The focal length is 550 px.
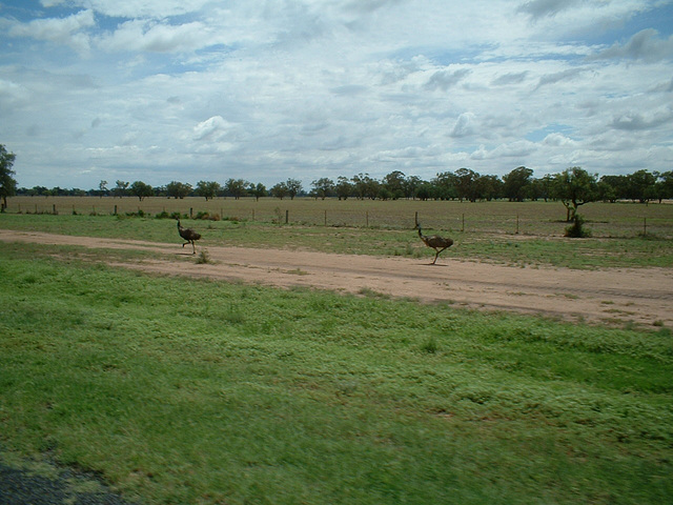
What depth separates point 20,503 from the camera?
4.29m

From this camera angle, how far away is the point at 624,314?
11.5 meters

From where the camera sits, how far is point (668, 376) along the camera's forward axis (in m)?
7.37

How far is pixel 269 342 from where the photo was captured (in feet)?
28.6

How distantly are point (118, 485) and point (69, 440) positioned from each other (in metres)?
1.10

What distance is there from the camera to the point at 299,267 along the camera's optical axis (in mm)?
18688

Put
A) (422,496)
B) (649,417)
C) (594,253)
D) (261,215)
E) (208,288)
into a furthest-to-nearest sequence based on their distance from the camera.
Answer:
1. (261,215)
2. (594,253)
3. (208,288)
4. (649,417)
5. (422,496)

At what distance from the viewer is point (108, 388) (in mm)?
6551

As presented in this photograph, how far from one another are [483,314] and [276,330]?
4289 mm

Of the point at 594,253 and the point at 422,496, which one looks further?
the point at 594,253

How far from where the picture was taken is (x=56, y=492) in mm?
4430

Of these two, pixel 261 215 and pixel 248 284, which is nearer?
pixel 248 284

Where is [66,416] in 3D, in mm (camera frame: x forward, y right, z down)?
(5812, -2863, 1736)

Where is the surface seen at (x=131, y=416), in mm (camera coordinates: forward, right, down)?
(5770, -2155, 1723)

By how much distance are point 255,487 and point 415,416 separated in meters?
2.11

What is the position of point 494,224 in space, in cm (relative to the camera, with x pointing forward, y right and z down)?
(5291, 1529, -269)

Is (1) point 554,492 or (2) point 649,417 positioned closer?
(1) point 554,492

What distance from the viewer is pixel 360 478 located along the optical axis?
4484 mm

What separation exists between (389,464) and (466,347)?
13.7ft

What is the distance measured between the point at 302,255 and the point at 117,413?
55.4 feet

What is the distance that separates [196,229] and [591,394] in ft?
107

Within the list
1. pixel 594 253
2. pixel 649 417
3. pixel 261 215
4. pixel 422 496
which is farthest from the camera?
pixel 261 215

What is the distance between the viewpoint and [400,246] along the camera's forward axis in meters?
27.0
